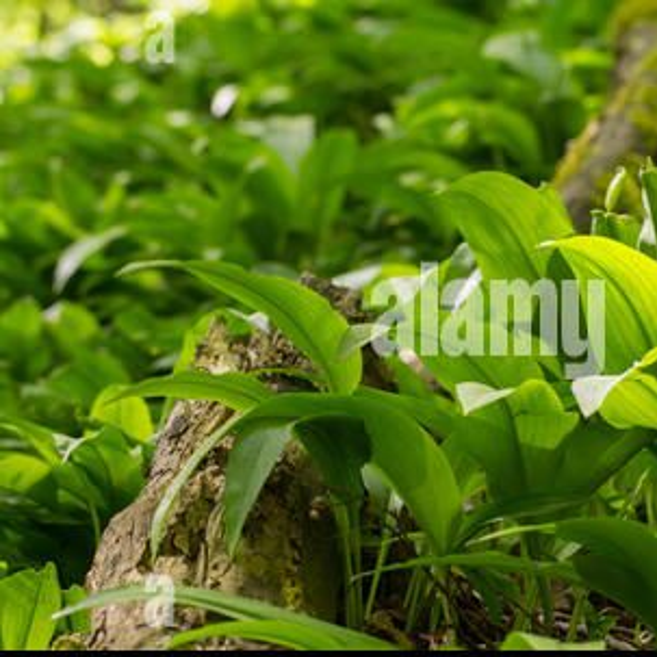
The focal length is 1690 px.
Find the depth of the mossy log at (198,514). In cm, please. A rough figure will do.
108
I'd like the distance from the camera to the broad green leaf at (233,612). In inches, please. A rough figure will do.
37
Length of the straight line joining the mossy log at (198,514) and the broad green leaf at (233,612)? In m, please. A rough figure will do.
0.14
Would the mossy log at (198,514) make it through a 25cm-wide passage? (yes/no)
Yes.
